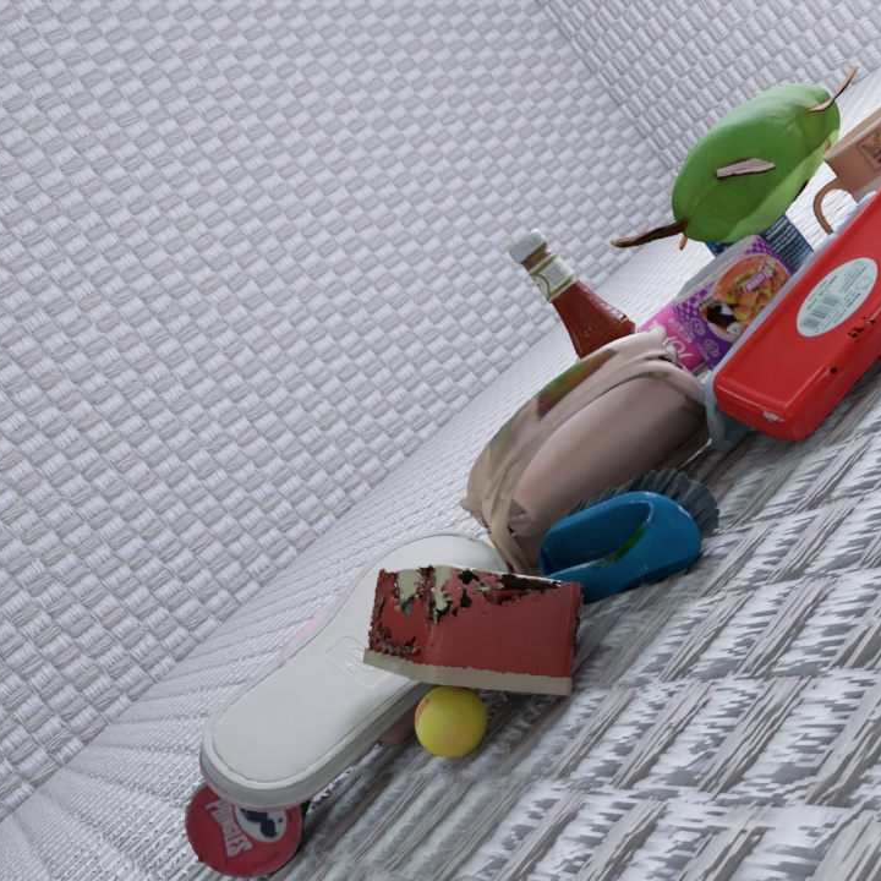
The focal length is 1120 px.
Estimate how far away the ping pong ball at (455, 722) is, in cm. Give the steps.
Opposite edges: (414, 720), (487, 720)
Physical span across the view ≈ 4.1 cm
Span in pixels = 487 − 414 = 73 px
Depth = focal length × physical span ÷ span in pixels = 1120 × 4.1 ÷ 73 = 62.9 cm
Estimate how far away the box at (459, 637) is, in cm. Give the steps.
Opposite edges: (371, 615), (576, 639)
Physical span across the view ≈ 11.8 cm
Span in pixels = √((576 − 371)² + (639 − 615)²) = 206 px
Depth = focal length × physical span ÷ span in pixels = 1120 × 11.8 ÷ 206 = 64.2 cm
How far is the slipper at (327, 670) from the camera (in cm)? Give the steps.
Opposite edges: (223, 799), (490, 545)
Physical span across the view ≈ 24.6 cm
Span in pixels = √((490 − 223)² + (799 − 545)²) = 369 px
Depth = focal length × physical span ÷ span in pixels = 1120 × 24.6 ÷ 369 = 74.7 cm
